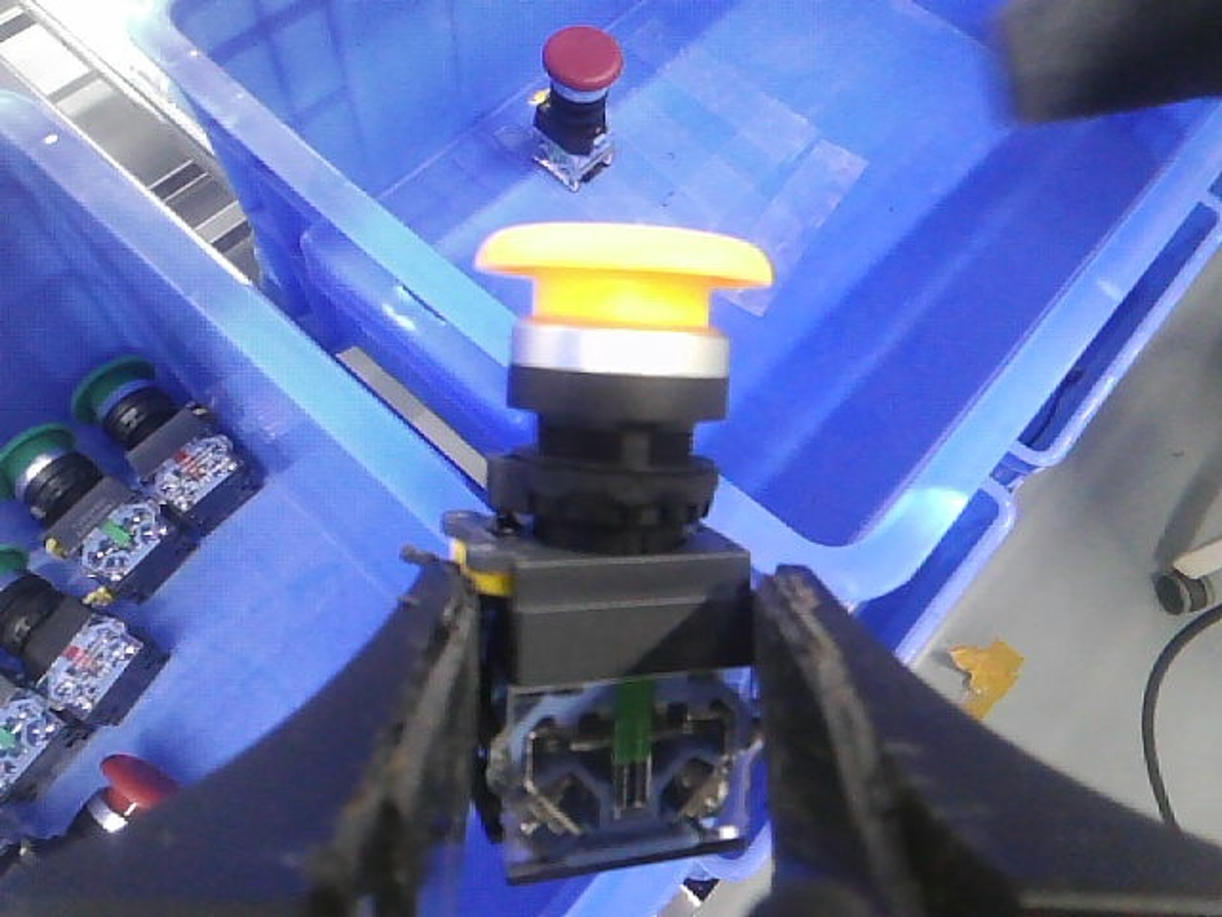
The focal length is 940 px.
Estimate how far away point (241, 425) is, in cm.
36.8
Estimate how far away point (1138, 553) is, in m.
1.292
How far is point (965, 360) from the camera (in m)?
0.474
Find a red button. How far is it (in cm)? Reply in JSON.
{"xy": [583, 58], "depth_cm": 44.9}
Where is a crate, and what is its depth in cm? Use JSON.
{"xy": [957, 247], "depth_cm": 51.0}
